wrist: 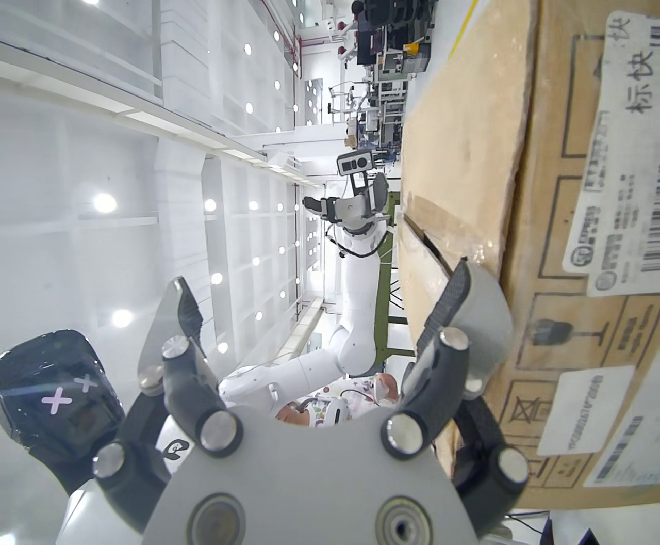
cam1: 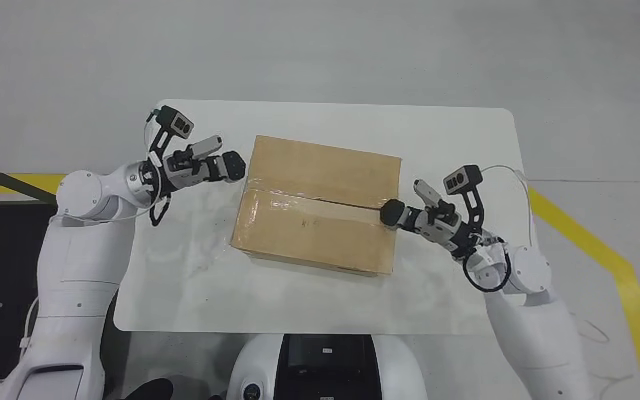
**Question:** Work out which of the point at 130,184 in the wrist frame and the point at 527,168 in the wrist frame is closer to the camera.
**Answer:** That's the point at 527,168 in the wrist frame.

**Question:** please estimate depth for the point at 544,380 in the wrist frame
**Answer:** I'd say 8.0 centimetres.

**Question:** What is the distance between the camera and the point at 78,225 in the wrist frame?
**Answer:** Depth: 274.0 centimetres.

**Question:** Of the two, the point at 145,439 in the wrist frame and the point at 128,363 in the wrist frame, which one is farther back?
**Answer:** The point at 128,363 in the wrist frame lies farther out.

